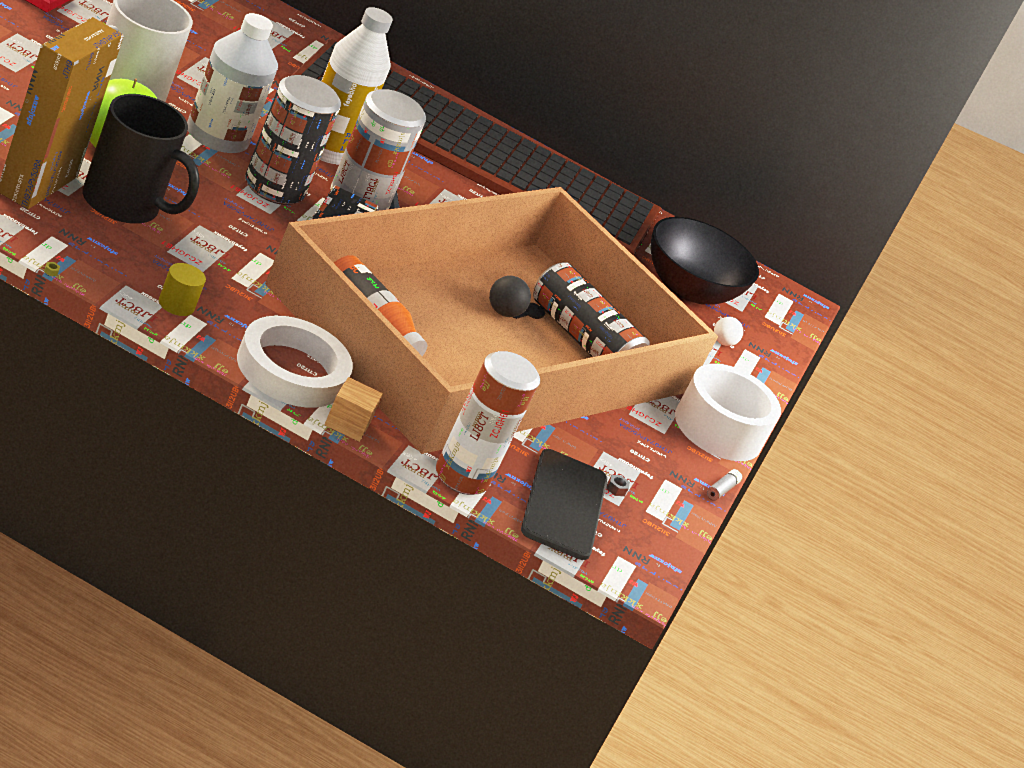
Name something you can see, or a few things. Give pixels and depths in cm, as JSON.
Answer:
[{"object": "battery", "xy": [724, 485], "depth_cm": 229.3}, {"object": "phone", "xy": [564, 504], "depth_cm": 217.6}]

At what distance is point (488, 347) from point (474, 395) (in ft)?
0.850

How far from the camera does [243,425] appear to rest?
10.096 ft

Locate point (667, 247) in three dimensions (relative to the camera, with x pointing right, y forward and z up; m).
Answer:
(0.174, 2.620, 0.153)

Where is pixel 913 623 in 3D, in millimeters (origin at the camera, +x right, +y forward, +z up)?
(683, 3982, -408)

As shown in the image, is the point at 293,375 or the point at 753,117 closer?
the point at 293,375

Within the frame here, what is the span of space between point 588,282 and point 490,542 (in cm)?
40.0

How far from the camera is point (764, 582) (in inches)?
153.99

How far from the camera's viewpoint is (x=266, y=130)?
2.386 meters

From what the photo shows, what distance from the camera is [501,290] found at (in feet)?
7.813

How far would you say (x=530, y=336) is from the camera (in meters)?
2.395

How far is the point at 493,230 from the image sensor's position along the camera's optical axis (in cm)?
247.6

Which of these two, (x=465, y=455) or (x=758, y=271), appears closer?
(x=465, y=455)

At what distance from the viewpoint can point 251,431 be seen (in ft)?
10.095

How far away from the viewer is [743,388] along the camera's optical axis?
7.900 ft

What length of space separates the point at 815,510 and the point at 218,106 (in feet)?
6.492

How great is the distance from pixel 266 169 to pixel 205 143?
9.7 cm

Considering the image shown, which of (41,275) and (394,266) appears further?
(394,266)
